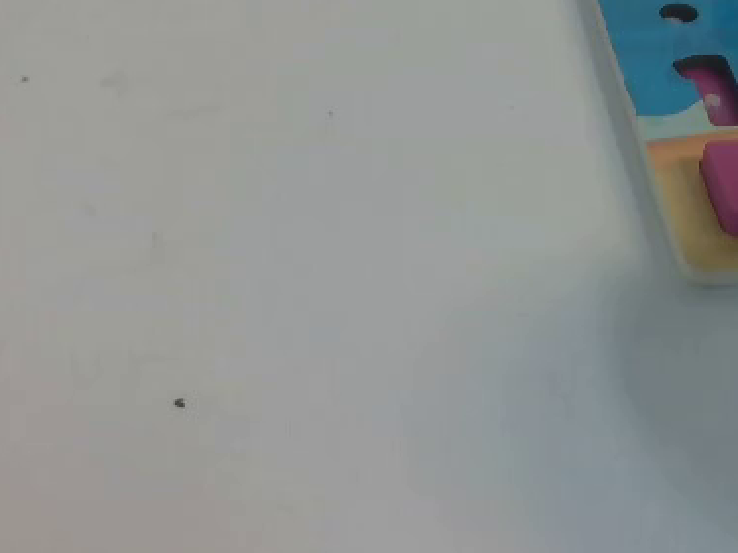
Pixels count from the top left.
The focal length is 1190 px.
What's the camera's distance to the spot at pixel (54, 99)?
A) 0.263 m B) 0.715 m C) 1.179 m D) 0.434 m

D)

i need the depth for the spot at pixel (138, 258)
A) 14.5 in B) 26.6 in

A)

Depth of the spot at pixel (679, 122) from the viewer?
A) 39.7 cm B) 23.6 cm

A)

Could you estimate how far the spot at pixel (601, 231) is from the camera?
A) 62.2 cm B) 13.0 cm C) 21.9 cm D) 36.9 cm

D)

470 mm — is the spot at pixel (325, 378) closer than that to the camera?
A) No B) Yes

B)

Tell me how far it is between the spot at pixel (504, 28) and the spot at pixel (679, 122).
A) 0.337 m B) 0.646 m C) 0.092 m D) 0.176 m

C)

